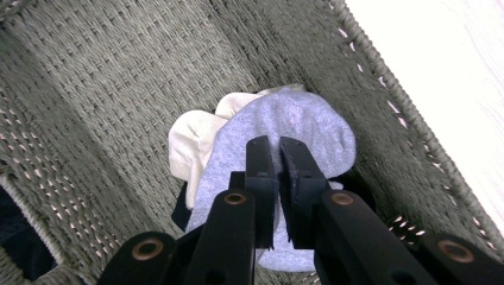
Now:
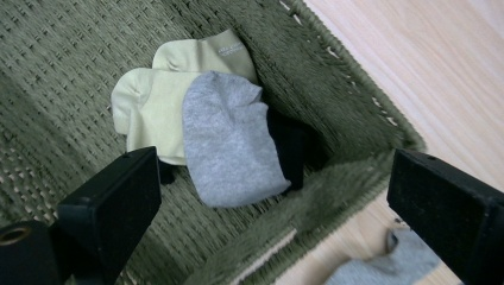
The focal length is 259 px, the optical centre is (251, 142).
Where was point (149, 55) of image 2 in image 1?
[210, 96]
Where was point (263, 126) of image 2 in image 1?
hidden
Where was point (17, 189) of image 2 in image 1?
[73, 225]
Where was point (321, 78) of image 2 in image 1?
[406, 170]
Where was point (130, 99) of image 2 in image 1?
[190, 144]
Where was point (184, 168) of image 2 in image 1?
hidden
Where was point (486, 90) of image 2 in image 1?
out of view
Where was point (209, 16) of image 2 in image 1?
[278, 63]
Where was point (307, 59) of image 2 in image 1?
[395, 150]
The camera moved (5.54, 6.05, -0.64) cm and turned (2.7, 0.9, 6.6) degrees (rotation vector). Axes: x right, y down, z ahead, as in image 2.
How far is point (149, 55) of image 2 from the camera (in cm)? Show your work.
In image 1: (210, 96)
Lens distortion: small
With the camera's turn undone = (210, 96) rotated by (-2.7, -0.9, -6.6) degrees = (202, 114)
Disparity in y = 114 − 55 = 59 px
Pixels from centre = 114 − 142 = -28 px
Depth = (focal length × move down − pixels from centre × move ahead) ÷ disparity = (259 × 6.05 − (-28) × (-0.64)) ÷ 59 = (1566.95 − 17.92) ÷ 59 = 1549.03 ÷ 59 = 26.3 cm
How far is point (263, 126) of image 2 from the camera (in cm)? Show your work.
In image 1: hidden, so can't triangulate
Depth by eye ≈ 19.1 cm
